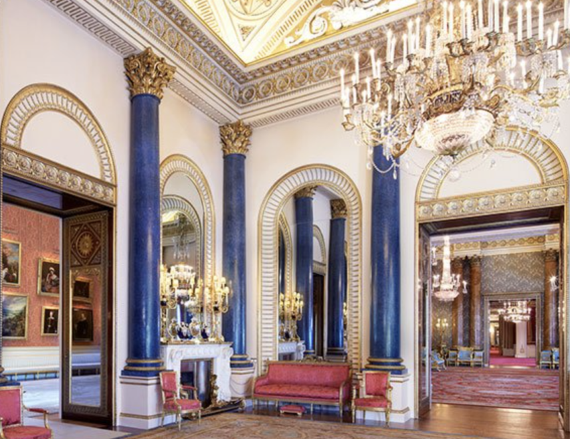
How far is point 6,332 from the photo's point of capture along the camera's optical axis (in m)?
11.0

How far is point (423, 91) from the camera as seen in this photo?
607 centimetres

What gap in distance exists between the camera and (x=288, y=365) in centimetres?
955

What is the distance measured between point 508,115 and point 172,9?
524cm

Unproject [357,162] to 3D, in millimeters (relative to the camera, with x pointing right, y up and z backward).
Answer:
(1292, 1018, -9748)

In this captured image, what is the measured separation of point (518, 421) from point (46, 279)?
387 inches

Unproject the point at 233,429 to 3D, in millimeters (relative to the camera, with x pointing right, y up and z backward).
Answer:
(-720, -2913, -7347)

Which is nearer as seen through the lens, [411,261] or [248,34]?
[411,261]

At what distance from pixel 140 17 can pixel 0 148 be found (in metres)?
3.22

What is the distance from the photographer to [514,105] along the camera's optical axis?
6000 millimetres

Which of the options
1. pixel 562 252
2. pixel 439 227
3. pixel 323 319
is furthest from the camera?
pixel 323 319

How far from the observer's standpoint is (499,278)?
21.3 metres

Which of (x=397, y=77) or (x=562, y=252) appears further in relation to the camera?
(x=562, y=252)

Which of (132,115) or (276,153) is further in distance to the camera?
(276,153)

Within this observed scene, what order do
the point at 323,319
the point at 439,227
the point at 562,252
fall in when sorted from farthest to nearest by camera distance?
the point at 323,319, the point at 439,227, the point at 562,252

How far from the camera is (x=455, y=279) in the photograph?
2072cm

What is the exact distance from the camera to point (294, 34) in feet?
34.0

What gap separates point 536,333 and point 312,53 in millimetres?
15788

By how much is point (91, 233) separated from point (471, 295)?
17209 millimetres

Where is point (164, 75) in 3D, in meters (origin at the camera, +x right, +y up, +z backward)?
(-1.88, 2.24, -8.42)

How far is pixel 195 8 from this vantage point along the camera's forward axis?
9.71 metres

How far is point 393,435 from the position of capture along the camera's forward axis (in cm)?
717

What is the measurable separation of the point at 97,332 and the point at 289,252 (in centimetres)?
634
